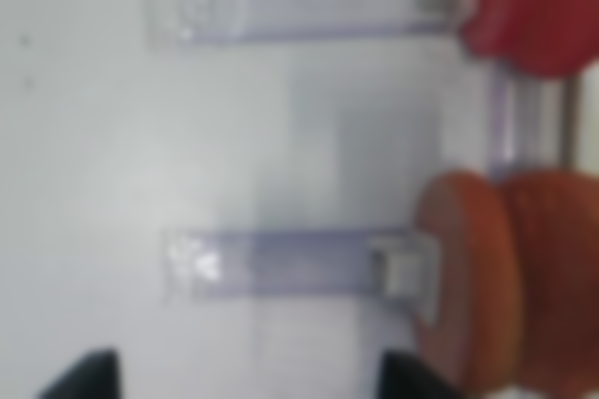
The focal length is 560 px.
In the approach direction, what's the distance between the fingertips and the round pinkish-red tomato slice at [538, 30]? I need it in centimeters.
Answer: approximately 13.8 cm
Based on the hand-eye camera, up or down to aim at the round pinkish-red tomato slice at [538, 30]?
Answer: up
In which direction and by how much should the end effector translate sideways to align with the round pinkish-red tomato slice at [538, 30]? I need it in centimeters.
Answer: right 11.7 cm
